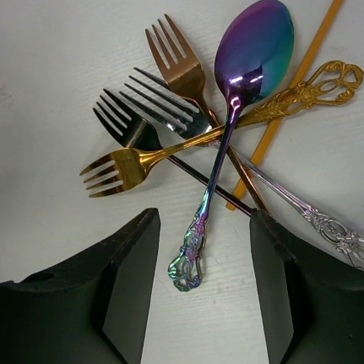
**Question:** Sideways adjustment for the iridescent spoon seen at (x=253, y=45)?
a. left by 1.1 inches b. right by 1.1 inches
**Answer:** b

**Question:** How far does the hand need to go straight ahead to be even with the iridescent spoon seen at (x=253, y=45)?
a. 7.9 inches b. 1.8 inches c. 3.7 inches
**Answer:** c

